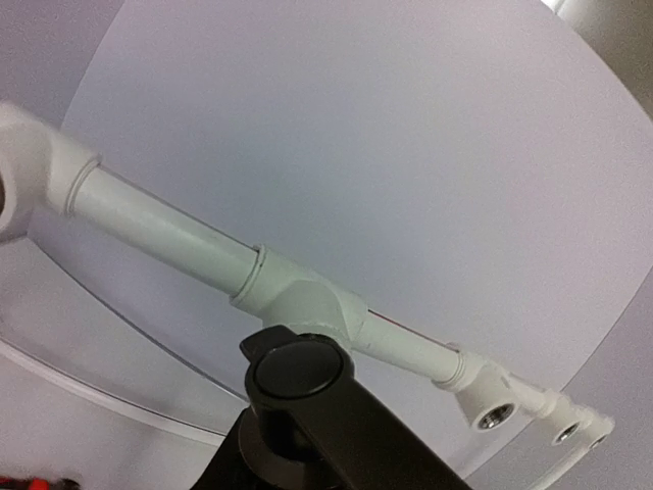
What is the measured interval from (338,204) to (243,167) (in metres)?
0.157

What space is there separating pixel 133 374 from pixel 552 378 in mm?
810

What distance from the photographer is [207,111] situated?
1.652 ft

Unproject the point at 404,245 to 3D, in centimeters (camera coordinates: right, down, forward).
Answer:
(13.5, 0.0, 54.3)

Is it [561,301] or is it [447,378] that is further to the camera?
[561,301]

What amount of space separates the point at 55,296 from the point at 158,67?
43.0cm

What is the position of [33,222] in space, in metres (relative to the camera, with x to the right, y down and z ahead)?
(-0.596, -0.049, 0.562)

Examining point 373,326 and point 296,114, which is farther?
point 296,114

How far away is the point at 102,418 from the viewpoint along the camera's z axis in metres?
0.381

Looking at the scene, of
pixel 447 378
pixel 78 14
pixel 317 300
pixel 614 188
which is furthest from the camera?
pixel 614 188

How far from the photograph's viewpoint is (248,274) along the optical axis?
0.150m

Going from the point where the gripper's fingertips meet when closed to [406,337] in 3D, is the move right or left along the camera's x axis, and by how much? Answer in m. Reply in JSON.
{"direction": "right", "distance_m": 0.052}

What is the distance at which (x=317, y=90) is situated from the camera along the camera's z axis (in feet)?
1.610

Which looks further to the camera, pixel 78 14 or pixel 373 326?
pixel 78 14

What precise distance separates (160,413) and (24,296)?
0.993 feet

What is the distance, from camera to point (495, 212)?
52.2 centimetres

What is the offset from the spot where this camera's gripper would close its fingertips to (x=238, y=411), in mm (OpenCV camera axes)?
(-145, 247, 479)

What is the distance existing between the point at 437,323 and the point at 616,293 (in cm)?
41.9

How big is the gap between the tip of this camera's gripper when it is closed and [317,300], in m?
0.066

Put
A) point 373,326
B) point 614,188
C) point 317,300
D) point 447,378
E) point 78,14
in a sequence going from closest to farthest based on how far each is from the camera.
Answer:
1. point 317,300
2. point 373,326
3. point 447,378
4. point 78,14
5. point 614,188

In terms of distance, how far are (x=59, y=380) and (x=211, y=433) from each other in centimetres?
25.1

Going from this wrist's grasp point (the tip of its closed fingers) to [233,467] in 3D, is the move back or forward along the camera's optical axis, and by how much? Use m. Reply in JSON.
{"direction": "back", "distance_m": 0.029}

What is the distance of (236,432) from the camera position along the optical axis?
7.8 cm

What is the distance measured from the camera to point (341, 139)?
1.665ft

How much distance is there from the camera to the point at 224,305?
1.911ft

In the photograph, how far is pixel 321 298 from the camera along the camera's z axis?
0.156m

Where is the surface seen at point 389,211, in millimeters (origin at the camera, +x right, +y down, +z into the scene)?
(108, -52, 531)
